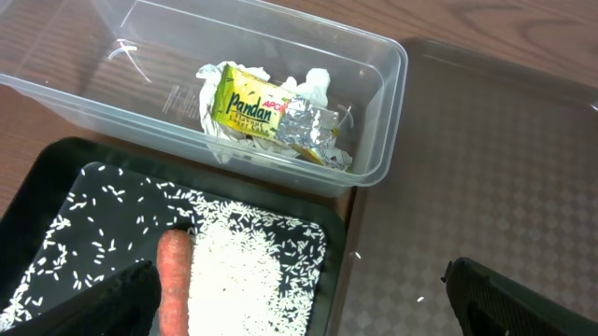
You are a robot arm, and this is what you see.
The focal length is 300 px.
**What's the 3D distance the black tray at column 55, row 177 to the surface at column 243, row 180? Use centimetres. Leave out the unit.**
16.6

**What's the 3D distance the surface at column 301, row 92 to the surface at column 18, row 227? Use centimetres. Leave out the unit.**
27.2

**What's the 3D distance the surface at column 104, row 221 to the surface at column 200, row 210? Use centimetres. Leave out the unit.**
8.7

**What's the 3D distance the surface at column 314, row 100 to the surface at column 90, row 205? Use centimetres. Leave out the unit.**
23.7

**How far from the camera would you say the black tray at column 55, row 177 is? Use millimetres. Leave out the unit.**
269

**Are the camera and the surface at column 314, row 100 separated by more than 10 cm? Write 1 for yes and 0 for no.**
1

